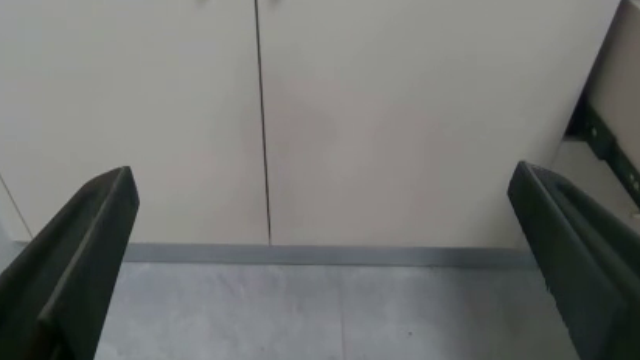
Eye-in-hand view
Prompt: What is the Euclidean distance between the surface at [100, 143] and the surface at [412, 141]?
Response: 433 millimetres

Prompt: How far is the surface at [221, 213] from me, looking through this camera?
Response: 794 millimetres

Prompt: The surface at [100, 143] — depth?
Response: 691 millimetres

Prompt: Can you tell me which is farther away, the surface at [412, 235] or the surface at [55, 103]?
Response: the surface at [412, 235]

